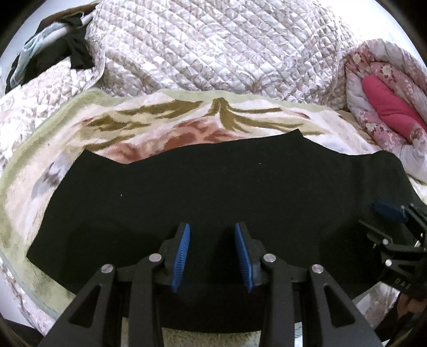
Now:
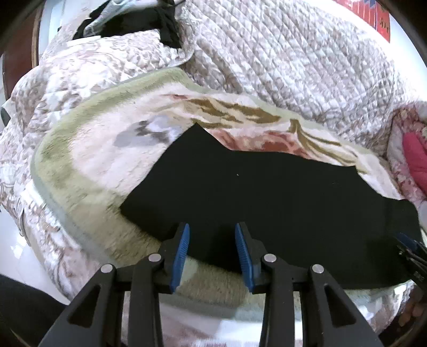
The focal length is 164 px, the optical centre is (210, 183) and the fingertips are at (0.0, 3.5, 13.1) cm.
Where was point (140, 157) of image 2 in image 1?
[38, 207]
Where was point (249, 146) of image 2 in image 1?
[151, 150]
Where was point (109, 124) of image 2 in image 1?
[29, 176]
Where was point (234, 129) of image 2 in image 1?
[137, 137]
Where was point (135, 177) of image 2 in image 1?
[36, 227]
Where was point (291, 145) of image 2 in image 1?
[202, 131]
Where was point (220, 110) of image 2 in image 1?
[122, 121]
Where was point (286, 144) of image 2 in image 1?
[194, 133]
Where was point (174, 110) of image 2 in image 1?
[72, 142]
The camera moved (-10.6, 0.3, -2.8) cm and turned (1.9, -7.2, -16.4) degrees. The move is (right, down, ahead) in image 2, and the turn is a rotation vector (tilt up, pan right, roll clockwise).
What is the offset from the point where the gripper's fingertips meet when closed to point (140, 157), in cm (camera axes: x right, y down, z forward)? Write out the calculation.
Same point in image 1: (38, 207)
Lens distortion: too large to triangulate
Depth: about 15.6 cm
Right of the camera: about -7.2 cm
Down from the camera: about -2.6 cm
Offset = (right, down, depth) - fingertips = (-7.2, -2.6, 15.6) - (0.0, 3.5, 13.1) = (-7.2, -6.1, 2.5) cm
Would closing now pinch that exact spot? no
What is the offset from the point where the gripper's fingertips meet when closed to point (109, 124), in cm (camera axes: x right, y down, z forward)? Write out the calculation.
Same point in image 1: (29, 176)
Lens distortion: too large to triangulate
Depth: about 19.7 cm
Right of the camera: about -14.9 cm
Down from the camera: about -8.6 cm
Offset = (right, down, depth) - fingertips = (-14.9, -8.6, 19.7) - (0.0, 3.5, 13.1) = (-14.9, -12.1, 6.6) cm
Would closing now pinch that exact spot? no
